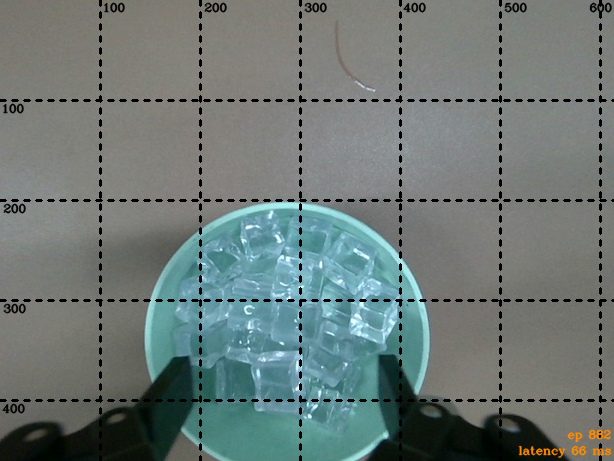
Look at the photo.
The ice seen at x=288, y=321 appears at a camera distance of 0.191 m.
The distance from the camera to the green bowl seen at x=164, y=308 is 0.179 m.
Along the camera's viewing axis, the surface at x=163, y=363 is 0.181 m out.
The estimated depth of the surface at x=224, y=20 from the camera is 0.210 m.
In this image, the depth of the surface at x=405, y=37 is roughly 0.211 m.
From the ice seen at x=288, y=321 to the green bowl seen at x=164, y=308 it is 0.061 m.
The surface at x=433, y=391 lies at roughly 0.232 m from the camera.
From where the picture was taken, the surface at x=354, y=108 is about 0.215 m away.
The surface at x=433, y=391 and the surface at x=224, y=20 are 0.255 m apart.
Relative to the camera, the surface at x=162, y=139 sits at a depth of 0.217 m.
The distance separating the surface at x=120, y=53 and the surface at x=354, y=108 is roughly 0.139 m.
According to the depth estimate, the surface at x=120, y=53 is 0.212 m from the camera.
